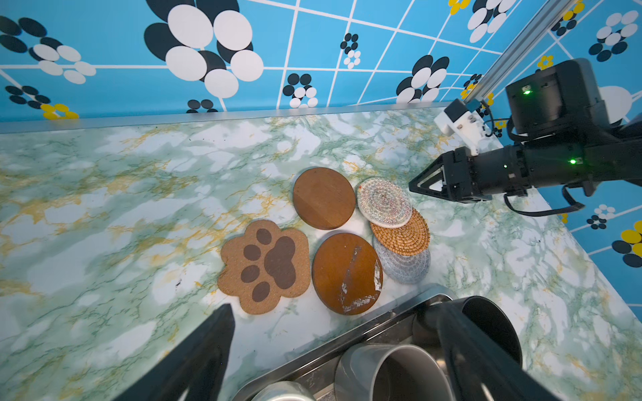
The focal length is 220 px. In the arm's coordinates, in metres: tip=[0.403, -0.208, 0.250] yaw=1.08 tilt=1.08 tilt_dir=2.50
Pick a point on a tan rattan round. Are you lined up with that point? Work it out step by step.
Tan rattan round: at (401, 235)
Going straight down, the gripper lands at: (282, 337)
Gap right in the picture ≈ 0.182 m
Gap up in the picture ≈ 0.139 m
Picture right, in the arm's axes = (cos(yaw), sin(yaw)) = (cos(1.08), sin(1.08)) = (0.471, 0.882)
Picture up, in the arm's axes = (-sin(yaw), cos(yaw)) = (-0.882, 0.471)
Move = gap right * picture right + gap up * picture up = 0.182 * (0.471, 0.882) + 0.139 * (-0.882, 0.471) = (-0.037, 0.226) m
New position = tip + move = (0.403, -0.208) + (-0.037, 0.226) = (0.366, 0.018) m
Distance to move = sqrt((-0.037)^2 + 0.226^2) = 0.229 m
Lined up (within 0.02 m)? 0.229 >= 0.02, so no
